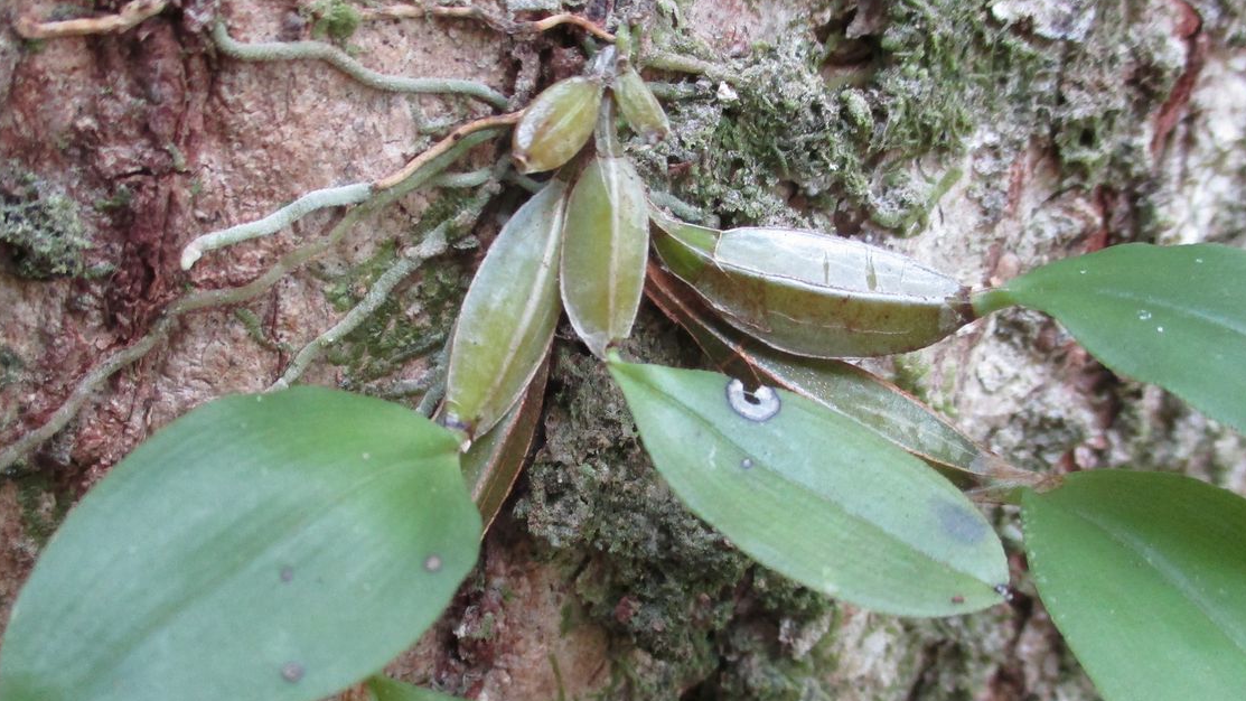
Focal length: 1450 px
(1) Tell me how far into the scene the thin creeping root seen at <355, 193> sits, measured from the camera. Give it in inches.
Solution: Around 7.1 inches.
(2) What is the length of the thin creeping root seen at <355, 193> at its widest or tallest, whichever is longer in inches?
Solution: I'd say 1.8 inches.
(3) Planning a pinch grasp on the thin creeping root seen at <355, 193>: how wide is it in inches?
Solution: Probably around 0.1 inches.
